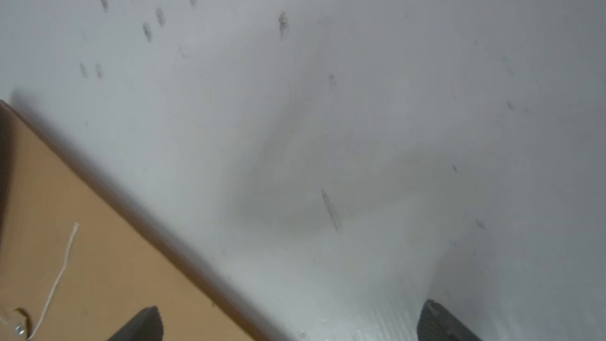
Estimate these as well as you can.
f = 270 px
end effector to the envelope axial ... 4.5 centimeters.
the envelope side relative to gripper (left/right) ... Left.
